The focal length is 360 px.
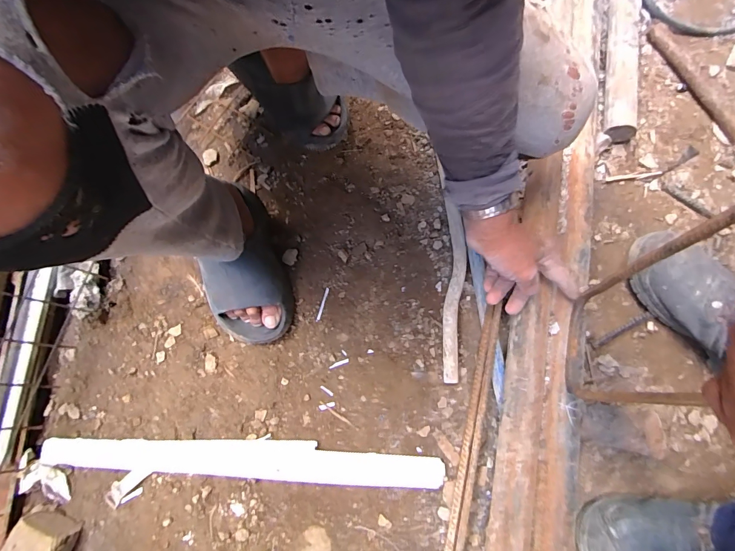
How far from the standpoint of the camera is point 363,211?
61.2 centimetres

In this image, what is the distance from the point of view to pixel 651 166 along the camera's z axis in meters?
0.629

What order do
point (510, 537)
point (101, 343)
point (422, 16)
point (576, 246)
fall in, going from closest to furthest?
point (422, 16) < point (510, 537) < point (576, 246) < point (101, 343)

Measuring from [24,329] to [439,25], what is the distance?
704mm

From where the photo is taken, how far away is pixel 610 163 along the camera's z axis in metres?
0.632

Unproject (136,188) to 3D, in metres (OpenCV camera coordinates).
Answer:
(-0.138, -0.052, 0.217)

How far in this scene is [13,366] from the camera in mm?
555

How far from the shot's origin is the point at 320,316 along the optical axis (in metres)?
0.571

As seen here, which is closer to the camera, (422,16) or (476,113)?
(422,16)

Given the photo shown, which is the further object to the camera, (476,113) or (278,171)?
(278,171)

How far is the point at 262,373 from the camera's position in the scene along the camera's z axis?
54.9cm

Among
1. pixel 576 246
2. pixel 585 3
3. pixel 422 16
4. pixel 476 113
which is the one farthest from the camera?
pixel 585 3

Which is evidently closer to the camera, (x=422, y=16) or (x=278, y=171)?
(x=422, y=16)

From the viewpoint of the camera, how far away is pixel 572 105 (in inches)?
14.69

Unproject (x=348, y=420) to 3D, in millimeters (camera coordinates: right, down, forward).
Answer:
(-28, 212, 529)

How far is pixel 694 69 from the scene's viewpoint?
2.235 ft

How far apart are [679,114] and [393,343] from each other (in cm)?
66.7

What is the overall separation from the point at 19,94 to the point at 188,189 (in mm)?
147

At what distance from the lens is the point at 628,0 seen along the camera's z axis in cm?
72.2

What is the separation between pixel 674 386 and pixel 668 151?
406 mm

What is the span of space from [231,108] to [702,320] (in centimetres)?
80.8

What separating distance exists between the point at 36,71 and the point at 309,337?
459mm

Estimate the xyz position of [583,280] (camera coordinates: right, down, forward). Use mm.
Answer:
(295, 7, 493)
